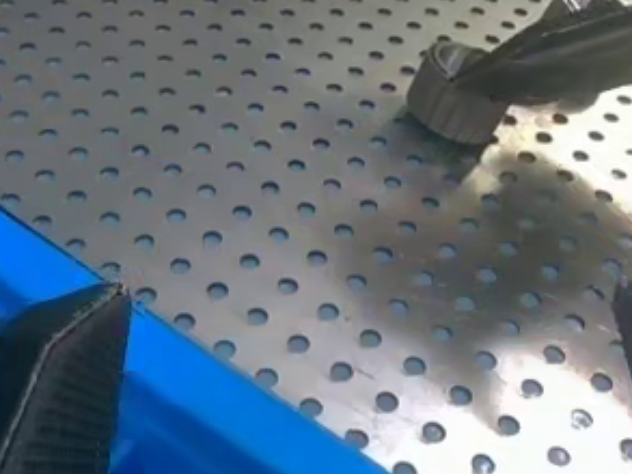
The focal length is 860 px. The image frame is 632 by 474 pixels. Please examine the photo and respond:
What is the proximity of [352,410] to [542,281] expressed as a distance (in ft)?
0.27

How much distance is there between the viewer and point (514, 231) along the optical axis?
0.28 metres

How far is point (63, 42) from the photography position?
331 mm

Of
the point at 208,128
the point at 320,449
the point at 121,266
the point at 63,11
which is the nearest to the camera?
the point at 320,449

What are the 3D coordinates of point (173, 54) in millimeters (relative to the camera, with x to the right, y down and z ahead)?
(-56, -72, 333)

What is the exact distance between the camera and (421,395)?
235mm

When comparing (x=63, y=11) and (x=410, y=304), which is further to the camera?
(x=63, y=11)

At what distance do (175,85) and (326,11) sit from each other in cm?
8.3

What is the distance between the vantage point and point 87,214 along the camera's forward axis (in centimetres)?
26.9

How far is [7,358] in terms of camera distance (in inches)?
3.07

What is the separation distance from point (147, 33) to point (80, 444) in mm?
279

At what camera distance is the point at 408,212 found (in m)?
0.28

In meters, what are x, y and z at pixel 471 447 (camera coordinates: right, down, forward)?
(0.041, 0.056, 0.225)

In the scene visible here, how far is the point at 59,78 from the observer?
1.031 feet

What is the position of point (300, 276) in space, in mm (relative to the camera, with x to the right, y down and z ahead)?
(-5, 12, 260)

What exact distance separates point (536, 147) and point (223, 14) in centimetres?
14.1

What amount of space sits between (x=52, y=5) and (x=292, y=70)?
0.348ft

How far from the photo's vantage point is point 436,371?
0.24 meters

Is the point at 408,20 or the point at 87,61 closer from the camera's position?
the point at 87,61

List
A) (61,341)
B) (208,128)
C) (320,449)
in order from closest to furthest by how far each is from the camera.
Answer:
(61,341) → (320,449) → (208,128)

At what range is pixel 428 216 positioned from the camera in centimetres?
28.4

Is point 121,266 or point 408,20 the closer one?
point 121,266

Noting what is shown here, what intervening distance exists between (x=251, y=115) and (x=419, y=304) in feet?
0.33
